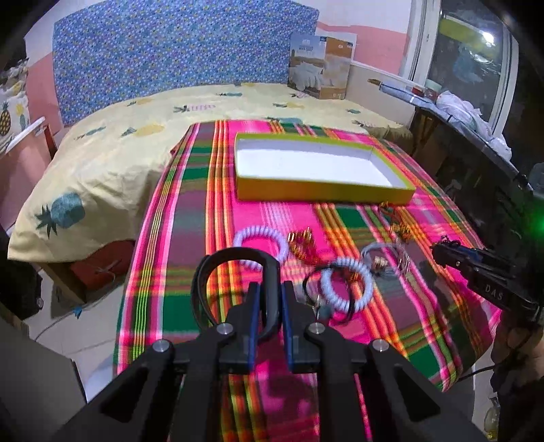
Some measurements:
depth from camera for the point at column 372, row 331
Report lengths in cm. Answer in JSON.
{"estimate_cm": 15.0}
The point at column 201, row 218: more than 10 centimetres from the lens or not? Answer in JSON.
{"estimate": true}
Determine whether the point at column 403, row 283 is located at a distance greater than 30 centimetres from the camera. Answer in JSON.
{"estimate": false}
